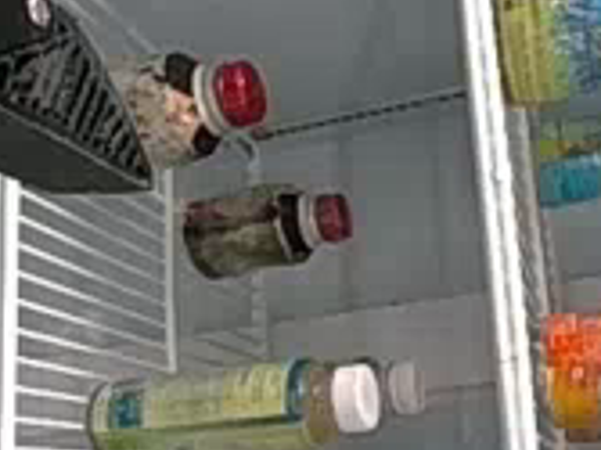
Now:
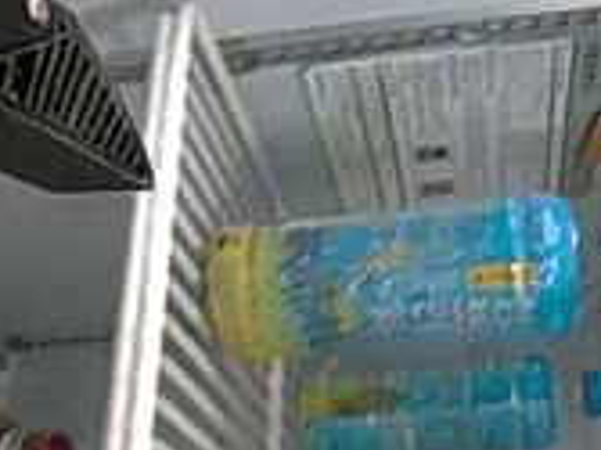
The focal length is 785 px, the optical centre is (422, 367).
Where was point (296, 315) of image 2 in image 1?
[572, 60]
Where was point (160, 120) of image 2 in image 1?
out of view
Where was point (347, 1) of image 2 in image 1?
out of view
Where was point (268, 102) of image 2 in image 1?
out of view
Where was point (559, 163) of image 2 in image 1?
out of view
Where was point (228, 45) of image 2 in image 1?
out of view
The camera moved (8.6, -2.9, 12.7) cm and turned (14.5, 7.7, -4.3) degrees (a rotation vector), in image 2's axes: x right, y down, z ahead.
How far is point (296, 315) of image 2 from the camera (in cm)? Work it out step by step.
Match in image 1: (572, 60)
Lens distortion: small
Corrected for the turn = (572, 60) rotated by (-14.5, -7.7, 4.3) degrees = (472, 283)
Shift in x = 472 - 296 = 176 px
Pixels from centre = 472 - 422 = 50 px
Depth = (focal length × move right - pixels from centre × move ahead) / shift = (785 × 8.6 - 50 × 12.7) / 176 = (6751 - 635) / 176 = 6116 / 176 = 34.8 cm
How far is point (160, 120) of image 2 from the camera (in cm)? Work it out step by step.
Match in image 1: out of view, so can't triangulate
Depth ≈ 31.8 cm
